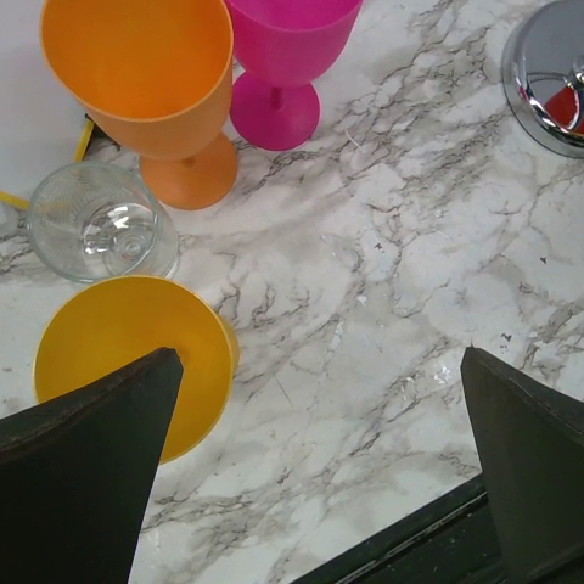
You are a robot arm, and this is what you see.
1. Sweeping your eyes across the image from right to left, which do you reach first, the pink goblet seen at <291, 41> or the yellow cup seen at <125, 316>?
The pink goblet.
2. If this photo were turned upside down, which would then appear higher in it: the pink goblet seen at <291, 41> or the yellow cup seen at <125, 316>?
The yellow cup.
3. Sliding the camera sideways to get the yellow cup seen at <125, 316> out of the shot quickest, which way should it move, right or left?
Right.
